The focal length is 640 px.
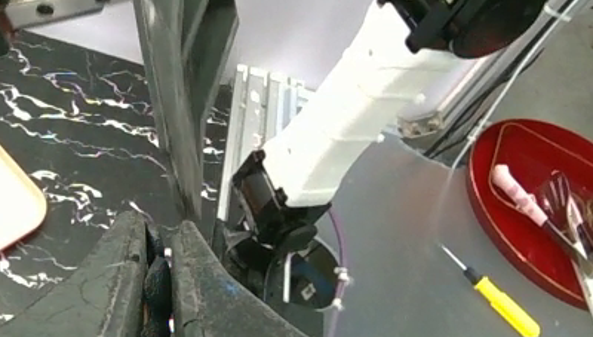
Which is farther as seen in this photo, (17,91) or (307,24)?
(307,24)

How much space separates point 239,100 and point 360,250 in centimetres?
24.8

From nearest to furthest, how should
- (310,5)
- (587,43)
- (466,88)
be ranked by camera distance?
(310,5) → (466,88) → (587,43)

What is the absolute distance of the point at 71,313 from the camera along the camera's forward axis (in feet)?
0.272

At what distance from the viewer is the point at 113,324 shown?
8.0cm

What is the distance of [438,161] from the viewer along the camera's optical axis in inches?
36.49

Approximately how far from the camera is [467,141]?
923mm

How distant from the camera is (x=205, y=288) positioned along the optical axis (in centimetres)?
9.7

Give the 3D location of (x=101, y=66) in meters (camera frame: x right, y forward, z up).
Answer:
(-0.251, 0.796, 0.132)

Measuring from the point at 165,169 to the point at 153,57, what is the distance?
23.63 inches

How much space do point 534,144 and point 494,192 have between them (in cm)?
13.1

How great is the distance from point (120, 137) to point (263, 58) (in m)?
0.242

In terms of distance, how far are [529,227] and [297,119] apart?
0.440m

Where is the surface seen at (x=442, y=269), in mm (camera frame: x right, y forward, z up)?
(167, 810, -118)

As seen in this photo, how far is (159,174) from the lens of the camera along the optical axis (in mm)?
728

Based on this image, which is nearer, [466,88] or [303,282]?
[303,282]

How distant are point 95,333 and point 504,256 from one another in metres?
0.834

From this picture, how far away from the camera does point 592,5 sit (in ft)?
2.497

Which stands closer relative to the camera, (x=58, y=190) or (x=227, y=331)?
(x=227, y=331)

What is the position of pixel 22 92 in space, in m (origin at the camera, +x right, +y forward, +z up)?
(-0.326, 0.721, 0.090)

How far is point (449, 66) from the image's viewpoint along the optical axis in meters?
0.488

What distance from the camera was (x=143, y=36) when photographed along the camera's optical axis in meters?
0.149

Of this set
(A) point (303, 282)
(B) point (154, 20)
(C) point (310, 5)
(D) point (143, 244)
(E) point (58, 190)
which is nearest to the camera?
(D) point (143, 244)
